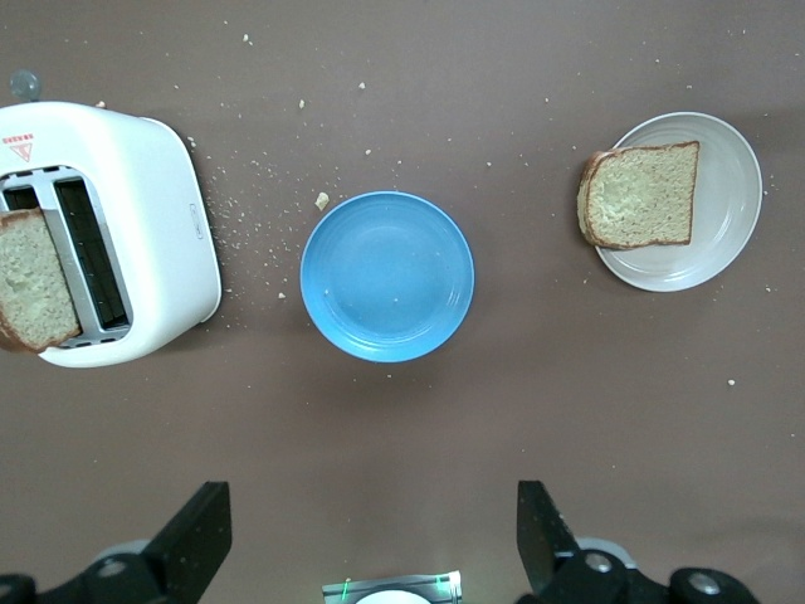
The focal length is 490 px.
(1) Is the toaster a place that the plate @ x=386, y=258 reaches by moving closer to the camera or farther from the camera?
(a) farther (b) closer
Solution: (b)
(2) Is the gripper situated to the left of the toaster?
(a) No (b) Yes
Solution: (a)
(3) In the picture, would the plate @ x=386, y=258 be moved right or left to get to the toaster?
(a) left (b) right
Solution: (a)
